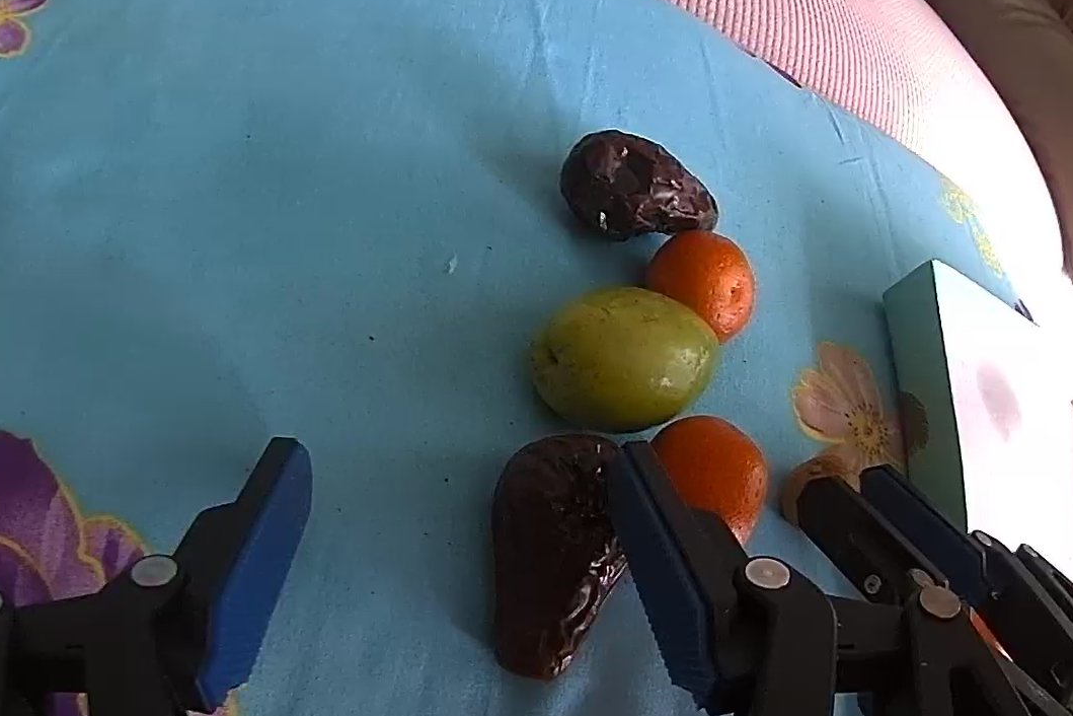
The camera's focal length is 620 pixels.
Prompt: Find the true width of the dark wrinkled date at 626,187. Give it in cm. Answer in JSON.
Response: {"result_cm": 2.9}

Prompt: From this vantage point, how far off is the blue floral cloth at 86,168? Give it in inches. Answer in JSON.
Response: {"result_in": 5.8}

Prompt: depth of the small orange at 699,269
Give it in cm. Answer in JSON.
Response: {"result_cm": 17.1}

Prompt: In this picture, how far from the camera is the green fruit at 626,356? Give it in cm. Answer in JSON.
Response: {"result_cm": 14.1}

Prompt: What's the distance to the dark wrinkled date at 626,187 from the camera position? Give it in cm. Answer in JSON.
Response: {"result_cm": 17.2}

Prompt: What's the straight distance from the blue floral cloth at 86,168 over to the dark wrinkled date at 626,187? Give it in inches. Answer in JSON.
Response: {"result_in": 6.0}

